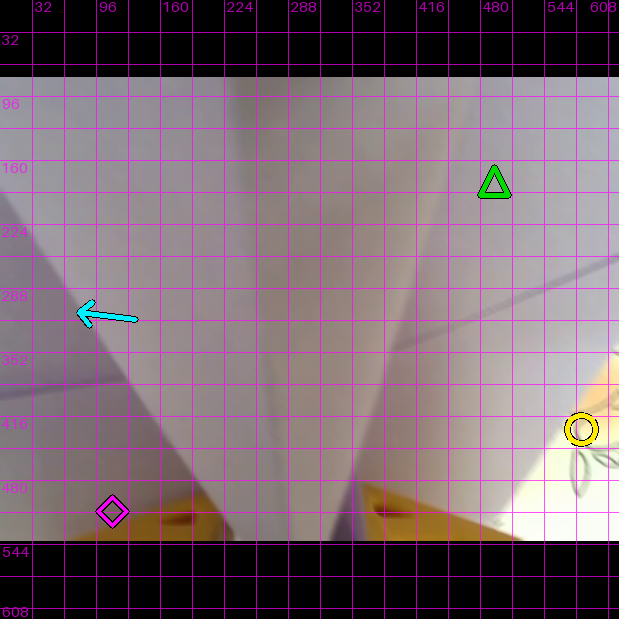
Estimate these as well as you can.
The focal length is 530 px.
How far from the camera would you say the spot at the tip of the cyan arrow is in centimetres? 8.4 cm
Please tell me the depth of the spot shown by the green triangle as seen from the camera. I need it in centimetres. 7.5 cm
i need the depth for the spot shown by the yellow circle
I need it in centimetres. 9.1 cm
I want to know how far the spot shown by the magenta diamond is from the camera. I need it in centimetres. 9.6 cm
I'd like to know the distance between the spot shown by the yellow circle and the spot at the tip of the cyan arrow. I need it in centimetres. 8.5 cm
